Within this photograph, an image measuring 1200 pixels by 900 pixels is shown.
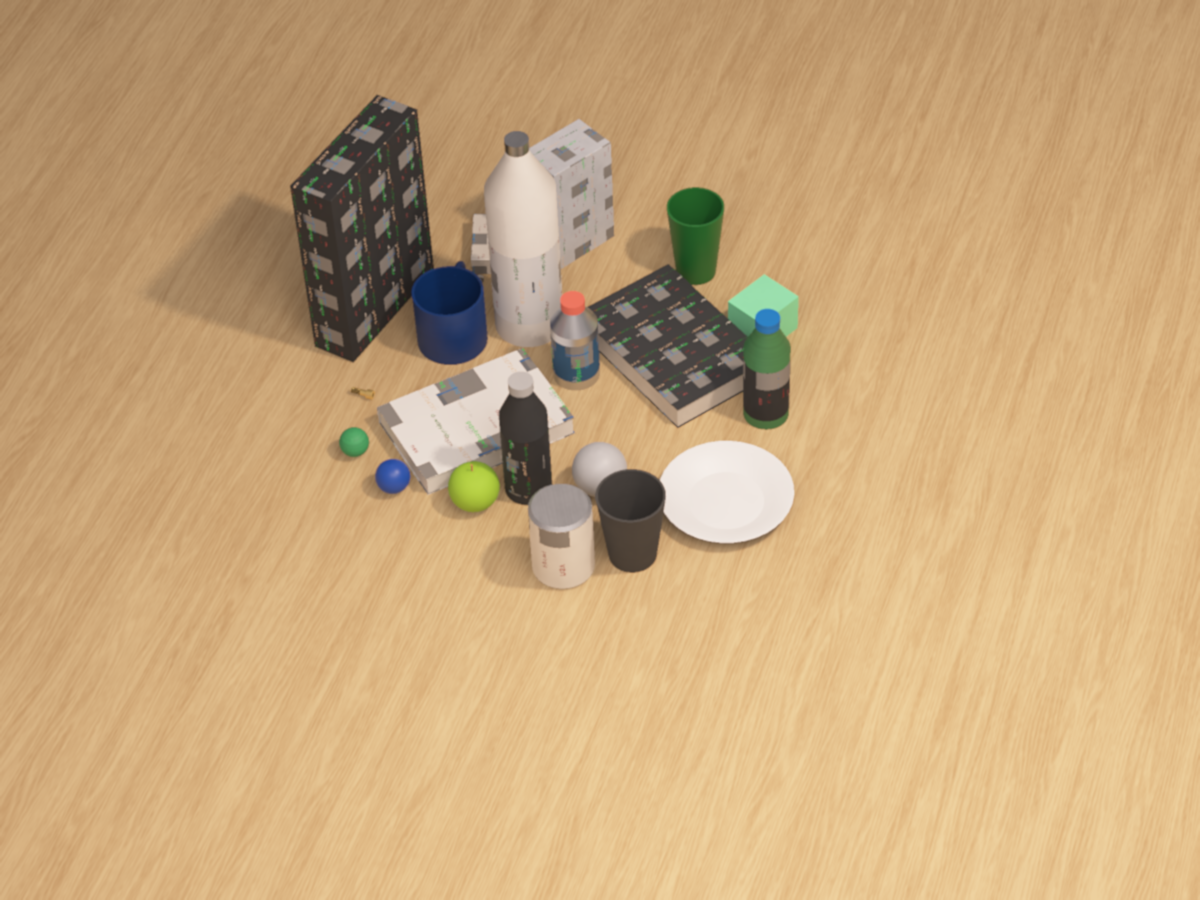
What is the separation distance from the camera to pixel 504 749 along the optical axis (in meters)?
3.095

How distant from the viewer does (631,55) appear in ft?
12.781

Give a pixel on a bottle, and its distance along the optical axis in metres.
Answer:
(766, 373), 3.334 metres

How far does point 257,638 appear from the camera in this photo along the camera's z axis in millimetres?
3213

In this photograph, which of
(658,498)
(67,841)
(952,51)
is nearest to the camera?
(67,841)

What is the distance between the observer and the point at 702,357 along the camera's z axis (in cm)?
344.9

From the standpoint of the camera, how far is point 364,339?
138.17 inches

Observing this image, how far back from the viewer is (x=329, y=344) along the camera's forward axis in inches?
138.06

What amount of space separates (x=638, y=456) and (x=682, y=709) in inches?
15.30

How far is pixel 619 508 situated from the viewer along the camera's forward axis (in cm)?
326.2

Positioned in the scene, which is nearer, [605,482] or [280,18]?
[605,482]

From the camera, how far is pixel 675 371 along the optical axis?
3.434 m

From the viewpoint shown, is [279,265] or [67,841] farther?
[279,265]

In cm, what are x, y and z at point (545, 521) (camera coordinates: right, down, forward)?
(-6.2, 8.2, 317.4)

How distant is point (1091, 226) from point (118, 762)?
1447 millimetres

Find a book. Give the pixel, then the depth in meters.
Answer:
(463, 419), 3.397 meters

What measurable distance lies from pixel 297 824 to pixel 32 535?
1.809 ft

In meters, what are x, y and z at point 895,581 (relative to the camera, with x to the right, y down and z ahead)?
(0.345, 0.154, 3.239)

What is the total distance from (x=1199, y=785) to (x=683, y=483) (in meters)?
0.714
